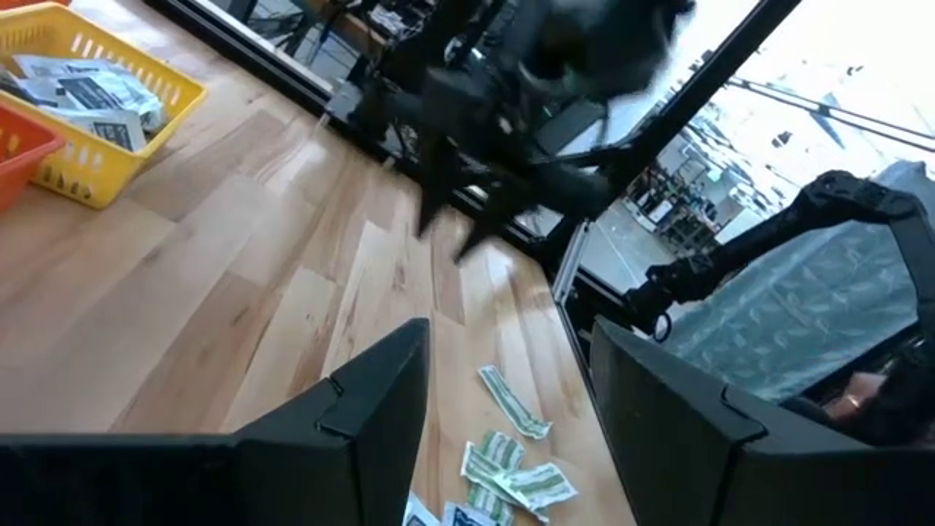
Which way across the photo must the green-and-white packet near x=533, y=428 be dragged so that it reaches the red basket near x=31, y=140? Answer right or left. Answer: left
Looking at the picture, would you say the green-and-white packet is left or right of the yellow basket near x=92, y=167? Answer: right
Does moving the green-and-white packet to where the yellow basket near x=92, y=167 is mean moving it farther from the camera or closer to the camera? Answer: closer
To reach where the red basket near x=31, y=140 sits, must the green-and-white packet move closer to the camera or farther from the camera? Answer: closer
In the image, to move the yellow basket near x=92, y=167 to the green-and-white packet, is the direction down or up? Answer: down
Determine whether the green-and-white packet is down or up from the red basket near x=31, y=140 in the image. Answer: down
